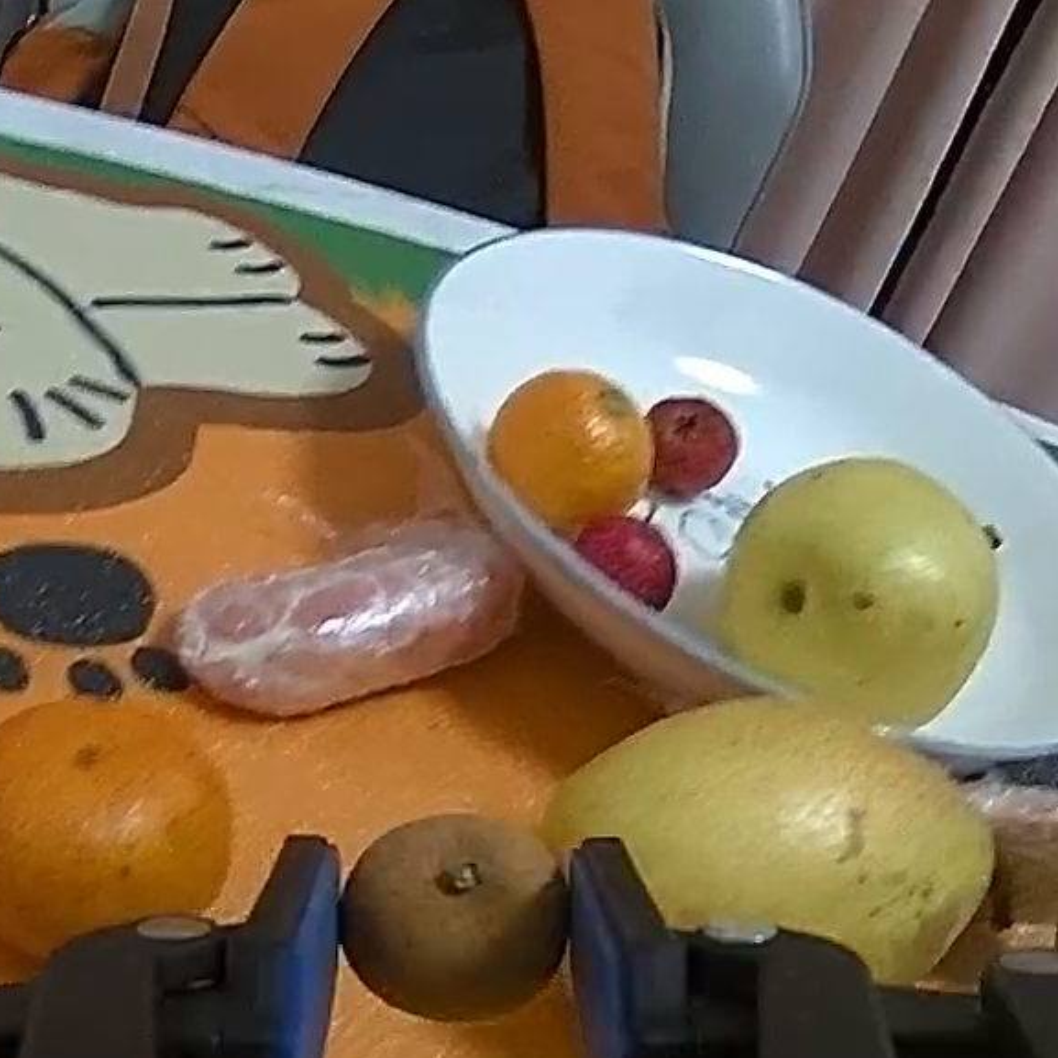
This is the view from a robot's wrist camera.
Point to an orange, then give the depth in cm. -> 90,820, 19.0 centimetres
Point to a white bowl. -> 840,365
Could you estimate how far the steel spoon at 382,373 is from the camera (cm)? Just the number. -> Not in the image.
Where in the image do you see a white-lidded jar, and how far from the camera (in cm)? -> Not in view.
